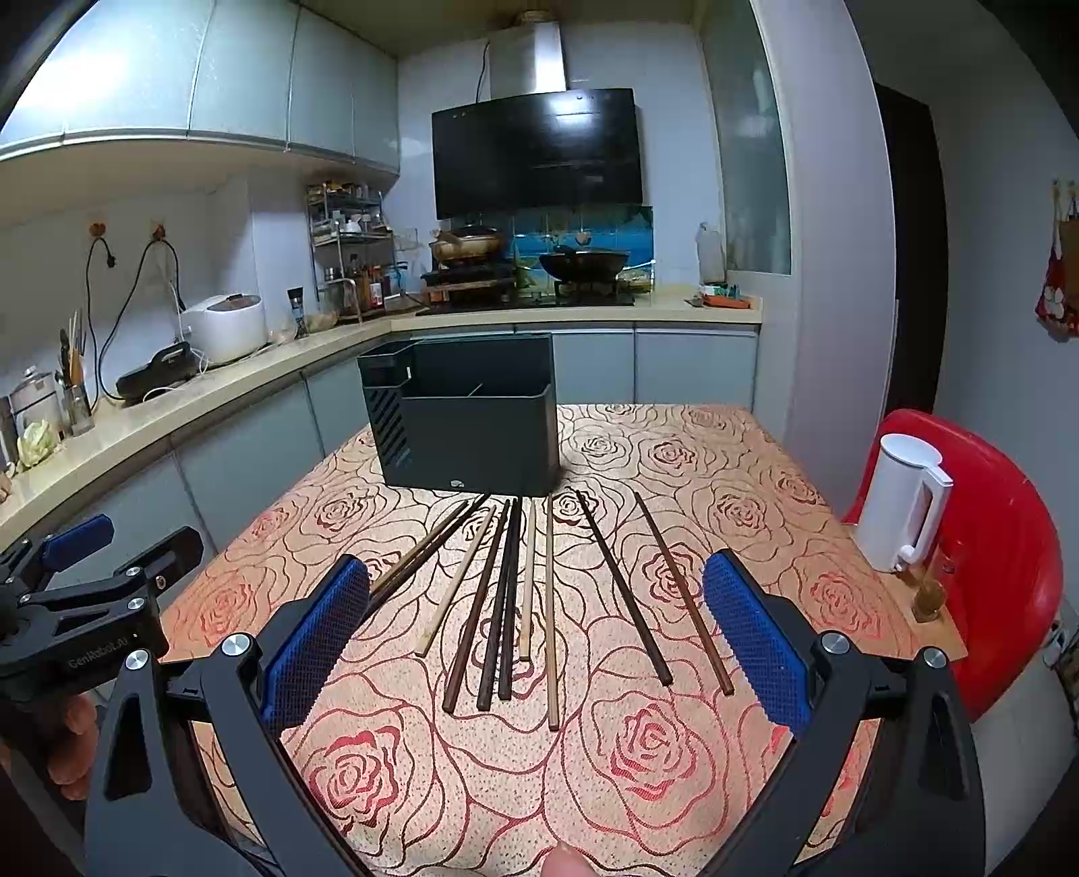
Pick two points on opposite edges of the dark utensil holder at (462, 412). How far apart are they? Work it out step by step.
Physical size ~ 16.7 cm
Edges: (454, 339), (463, 490)
Size in the image = sqrt((463 - 454)**2 + (490 - 339)**2) = 151 px
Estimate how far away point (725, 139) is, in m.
1.14
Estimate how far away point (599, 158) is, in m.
1.32
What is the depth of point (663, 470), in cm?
47.7
